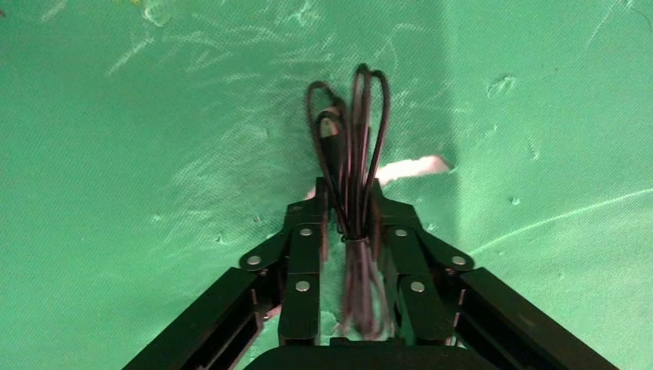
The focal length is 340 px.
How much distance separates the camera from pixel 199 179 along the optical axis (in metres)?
0.157

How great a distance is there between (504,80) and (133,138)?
178 millimetres

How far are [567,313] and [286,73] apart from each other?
22.4 cm

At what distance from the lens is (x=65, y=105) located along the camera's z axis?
0.141 meters

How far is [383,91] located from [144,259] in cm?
14.1

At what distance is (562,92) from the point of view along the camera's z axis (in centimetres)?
17.2

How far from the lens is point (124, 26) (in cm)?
13.7

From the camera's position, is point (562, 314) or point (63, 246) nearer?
point (63, 246)

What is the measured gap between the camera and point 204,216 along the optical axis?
16.2 cm

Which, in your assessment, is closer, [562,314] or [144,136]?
[144,136]

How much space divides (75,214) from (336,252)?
12.1cm

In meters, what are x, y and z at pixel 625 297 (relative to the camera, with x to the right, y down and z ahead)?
(0.192, 0.070, 0.215)

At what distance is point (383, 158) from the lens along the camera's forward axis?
168mm

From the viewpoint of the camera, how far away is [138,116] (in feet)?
0.480

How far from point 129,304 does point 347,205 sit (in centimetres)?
12.1

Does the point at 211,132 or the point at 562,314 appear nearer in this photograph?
the point at 211,132

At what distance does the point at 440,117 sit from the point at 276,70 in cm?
8.2

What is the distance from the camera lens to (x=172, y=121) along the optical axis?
0.149m

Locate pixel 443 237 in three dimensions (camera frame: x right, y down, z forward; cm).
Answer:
(6.3, 2.7, 18.4)

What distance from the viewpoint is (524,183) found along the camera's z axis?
0.597 ft

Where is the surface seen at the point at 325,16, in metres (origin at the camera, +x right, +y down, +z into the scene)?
(-0.002, -0.076, 0.148)
